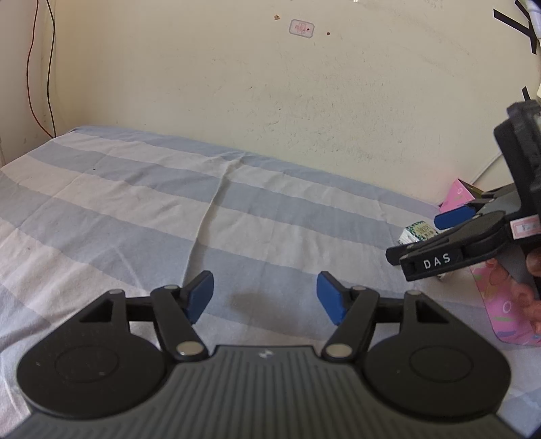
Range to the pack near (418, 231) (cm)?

25.3 centimeters

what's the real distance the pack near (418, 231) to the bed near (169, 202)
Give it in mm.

277 millimeters

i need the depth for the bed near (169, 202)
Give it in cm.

24.9 centimeters

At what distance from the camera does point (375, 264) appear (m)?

0.229 meters

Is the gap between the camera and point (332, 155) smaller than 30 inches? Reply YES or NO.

YES

